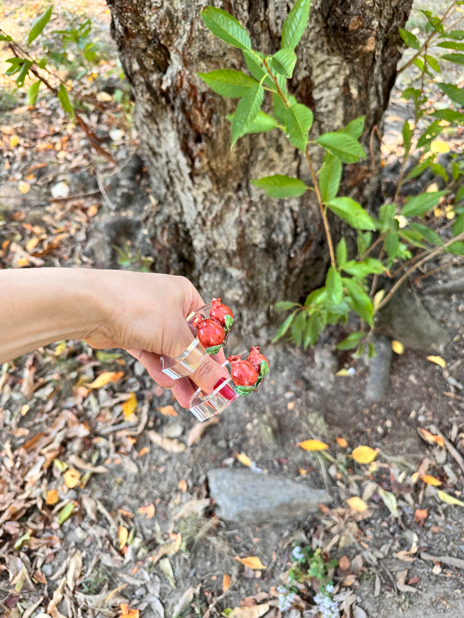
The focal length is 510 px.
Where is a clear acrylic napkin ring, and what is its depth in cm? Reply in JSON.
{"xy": [188, 354], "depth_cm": 36.8}
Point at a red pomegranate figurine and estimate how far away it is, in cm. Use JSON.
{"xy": [243, 375], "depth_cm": 36.0}
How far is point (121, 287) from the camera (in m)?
0.355
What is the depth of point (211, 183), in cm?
49.6
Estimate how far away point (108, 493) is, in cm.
54.6
